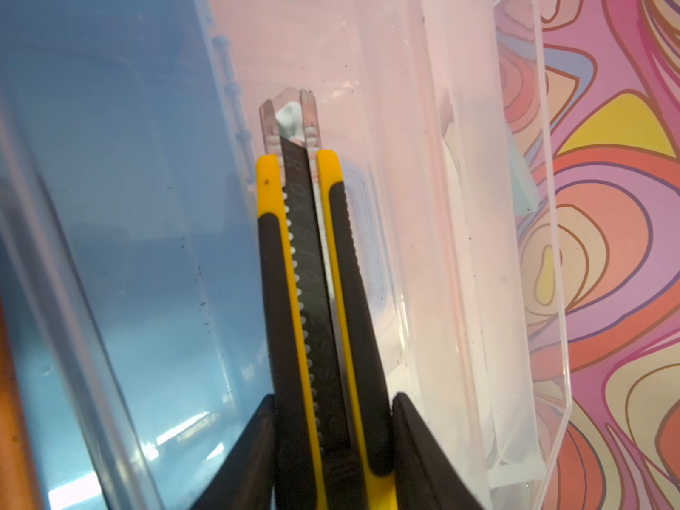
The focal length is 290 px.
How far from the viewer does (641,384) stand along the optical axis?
41.7 centimetres

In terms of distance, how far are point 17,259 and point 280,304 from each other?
0.114 meters

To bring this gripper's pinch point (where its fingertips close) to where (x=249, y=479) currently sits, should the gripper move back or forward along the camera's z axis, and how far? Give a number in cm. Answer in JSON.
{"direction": "back", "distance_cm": 3.3}

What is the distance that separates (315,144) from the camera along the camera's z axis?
102 mm

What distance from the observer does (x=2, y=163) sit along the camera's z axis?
10.8 cm

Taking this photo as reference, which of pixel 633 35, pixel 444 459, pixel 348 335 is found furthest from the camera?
pixel 633 35

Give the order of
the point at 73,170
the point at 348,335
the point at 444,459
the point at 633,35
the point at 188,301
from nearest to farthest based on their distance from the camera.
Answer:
the point at 444,459 < the point at 348,335 < the point at 73,170 < the point at 188,301 < the point at 633,35

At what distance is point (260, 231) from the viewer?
9.3 centimetres

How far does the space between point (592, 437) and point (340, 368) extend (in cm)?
60.0

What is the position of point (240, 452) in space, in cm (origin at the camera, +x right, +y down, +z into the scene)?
(-2.4, 4.4, 6.8)

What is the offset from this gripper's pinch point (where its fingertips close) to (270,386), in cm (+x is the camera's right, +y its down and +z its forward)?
(-4.1, 3.0, 9.0)

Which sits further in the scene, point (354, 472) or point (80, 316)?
point (80, 316)

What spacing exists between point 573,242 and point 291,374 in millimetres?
519

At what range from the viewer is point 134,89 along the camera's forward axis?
0.136 m

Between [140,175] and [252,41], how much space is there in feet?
0.357

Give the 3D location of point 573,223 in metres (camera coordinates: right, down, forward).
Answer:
(0.354, -0.045, 0.442)

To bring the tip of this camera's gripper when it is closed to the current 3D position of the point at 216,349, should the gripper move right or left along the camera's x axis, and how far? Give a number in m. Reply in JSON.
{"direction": "left", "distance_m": 0.068}

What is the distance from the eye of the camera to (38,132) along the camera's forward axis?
114mm

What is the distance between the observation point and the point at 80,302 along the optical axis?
124 millimetres

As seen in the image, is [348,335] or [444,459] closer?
[444,459]

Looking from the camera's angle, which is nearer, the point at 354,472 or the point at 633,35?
the point at 354,472

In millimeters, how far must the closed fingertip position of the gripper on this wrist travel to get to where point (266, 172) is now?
79

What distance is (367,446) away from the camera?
3.30 inches

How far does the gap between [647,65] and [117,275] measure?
1.934 feet

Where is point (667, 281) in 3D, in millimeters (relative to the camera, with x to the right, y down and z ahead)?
(423, 32, 382)

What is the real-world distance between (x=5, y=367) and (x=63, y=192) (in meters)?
0.067

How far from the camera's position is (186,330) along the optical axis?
15.3 centimetres
